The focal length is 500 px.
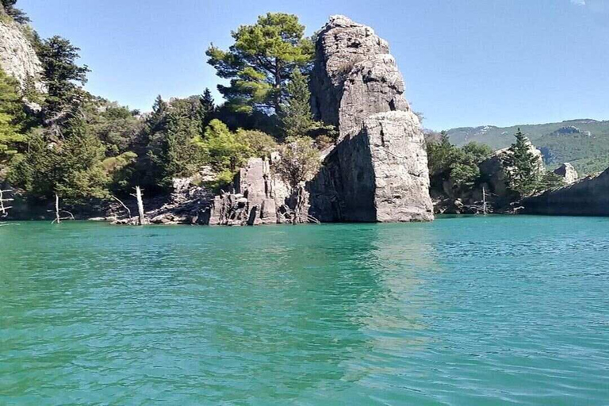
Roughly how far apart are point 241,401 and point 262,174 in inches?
1503

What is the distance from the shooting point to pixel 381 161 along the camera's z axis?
4231 centimetres

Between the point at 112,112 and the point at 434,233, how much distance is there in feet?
174

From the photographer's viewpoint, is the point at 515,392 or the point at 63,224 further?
the point at 63,224

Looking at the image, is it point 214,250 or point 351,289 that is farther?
point 214,250

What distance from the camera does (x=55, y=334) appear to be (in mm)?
9359

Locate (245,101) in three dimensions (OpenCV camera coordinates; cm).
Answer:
(-659, -1127, 5591)

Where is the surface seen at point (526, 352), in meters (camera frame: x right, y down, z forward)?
(3.41, 2.29, 7.70)

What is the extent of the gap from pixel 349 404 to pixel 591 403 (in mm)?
2810

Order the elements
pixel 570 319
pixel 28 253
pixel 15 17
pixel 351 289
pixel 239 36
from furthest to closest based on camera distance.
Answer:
1. pixel 15 17
2. pixel 239 36
3. pixel 28 253
4. pixel 351 289
5. pixel 570 319

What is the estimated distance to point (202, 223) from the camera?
44188 mm

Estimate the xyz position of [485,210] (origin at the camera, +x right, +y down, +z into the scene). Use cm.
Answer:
(1985, 83, 5494)

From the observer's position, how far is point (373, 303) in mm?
11430

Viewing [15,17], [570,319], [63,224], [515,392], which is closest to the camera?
[515,392]

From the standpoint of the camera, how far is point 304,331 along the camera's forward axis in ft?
30.5

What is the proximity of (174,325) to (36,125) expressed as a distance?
56.5 metres

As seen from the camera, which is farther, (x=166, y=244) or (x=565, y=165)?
(x=565, y=165)

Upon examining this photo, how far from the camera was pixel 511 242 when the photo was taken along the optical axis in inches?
957

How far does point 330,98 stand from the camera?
176 feet

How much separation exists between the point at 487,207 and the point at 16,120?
53.3m

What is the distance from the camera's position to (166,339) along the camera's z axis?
29.1 ft

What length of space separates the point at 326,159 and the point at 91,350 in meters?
40.1

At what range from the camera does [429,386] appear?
647cm
